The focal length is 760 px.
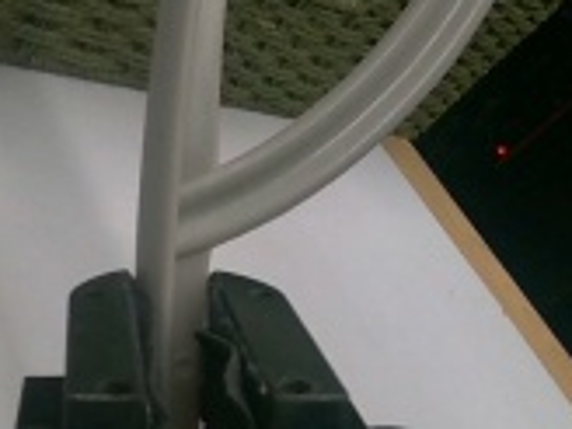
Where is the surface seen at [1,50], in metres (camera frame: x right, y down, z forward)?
(-0.115, -0.068, 0.298)

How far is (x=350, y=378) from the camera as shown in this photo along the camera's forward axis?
0.319 meters

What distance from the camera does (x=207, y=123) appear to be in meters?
0.096

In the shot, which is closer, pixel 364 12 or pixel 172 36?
pixel 172 36

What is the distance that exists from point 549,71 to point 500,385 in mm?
1616

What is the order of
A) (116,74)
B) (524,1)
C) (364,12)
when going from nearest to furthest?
(116,74) < (364,12) < (524,1)

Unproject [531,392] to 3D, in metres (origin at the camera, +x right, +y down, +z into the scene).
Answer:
(0.120, 0.091, 0.414)

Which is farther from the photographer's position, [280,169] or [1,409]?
[1,409]

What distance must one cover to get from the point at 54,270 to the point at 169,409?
17.0 centimetres

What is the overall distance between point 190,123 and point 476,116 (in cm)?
195.5

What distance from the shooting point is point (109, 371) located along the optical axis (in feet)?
0.237

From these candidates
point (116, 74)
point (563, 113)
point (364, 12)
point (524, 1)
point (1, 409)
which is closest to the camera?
point (1, 409)

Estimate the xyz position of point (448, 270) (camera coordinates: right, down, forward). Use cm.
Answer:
(8.6, 3.2, 44.9)

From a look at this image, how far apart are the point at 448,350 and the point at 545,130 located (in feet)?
5.246

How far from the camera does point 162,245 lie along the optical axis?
9.1cm

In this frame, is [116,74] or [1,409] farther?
[116,74]

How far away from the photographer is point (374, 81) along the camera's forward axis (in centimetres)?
10.5

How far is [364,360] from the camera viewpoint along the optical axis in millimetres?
333

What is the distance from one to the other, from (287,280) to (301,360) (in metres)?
0.256

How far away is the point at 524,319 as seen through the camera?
520 millimetres

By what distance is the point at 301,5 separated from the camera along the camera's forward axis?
37.9 cm

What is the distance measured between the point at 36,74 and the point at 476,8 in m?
0.243

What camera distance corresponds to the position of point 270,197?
0.315ft
